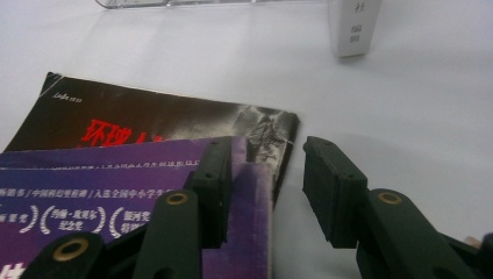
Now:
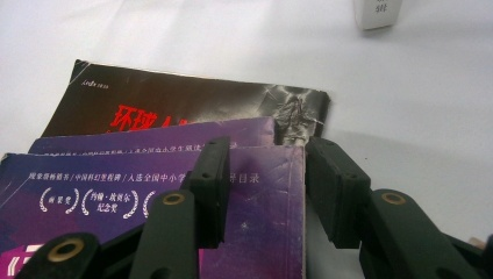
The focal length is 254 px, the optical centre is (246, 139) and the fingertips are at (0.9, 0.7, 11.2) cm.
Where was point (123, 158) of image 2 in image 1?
[90, 173]
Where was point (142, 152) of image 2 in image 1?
[113, 168]
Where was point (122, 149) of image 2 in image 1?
[93, 164]
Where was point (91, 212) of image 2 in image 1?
[52, 230]
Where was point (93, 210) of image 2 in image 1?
[55, 229]
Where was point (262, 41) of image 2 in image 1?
[237, 62]
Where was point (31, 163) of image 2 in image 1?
out of view
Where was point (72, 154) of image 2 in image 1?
[39, 169]
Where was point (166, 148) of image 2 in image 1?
[140, 164]
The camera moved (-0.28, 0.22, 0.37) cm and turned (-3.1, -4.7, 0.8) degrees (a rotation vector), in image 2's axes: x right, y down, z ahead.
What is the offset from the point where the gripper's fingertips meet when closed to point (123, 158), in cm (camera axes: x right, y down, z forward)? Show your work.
Same point in image 1: (90, 173)
Lens distortion: small
Without the rotation = (90, 173) rotated by (3.1, 4.7, -0.8) degrees = (119, 160)
Parallax in x = 119 - 123 = -4 px, too small to triangulate
Depth by eye ≈ 13.5 cm
Right of the camera = (x - centre x) * depth / focal length = (123 - 246) * 13.5 / 254 = -6.5 cm
Down from the camera = (y - centre y) * depth / focal length = (158 - 139) * 13.5 / 254 = 1.0 cm
Offset = (right, down, depth) - fingertips = (-6.5, 1.0, 13.5) - (0.9, 0.7, 11.2) = (-7.4, 0.3, 2.3) cm
Between the fingers? no
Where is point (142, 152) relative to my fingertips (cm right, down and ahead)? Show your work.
Same point in image 1: (113, 168)
Lens distortion: small
Without the rotation = (113, 168) rotated by (3.1, 4.7, -0.8) degrees = (139, 155)
Parallax in x = 139 - 142 = -3 px, too small to triangulate
Depth by eye ≈ 13.4 cm
Right of the camera = (x - centre x) * depth / focal length = (142 - 246) * 13.4 / 254 = -5.5 cm
Down from the camera = (y - centre y) * depth / focal length = (152 - 139) * 13.4 / 254 = 0.7 cm
Offset = (right, down, depth) - fingertips = (-5.5, 0.7, 13.4) - (0.9, 0.7, 11.2) = (-6.4, 0.0, 2.2) cm
Between the fingers? no
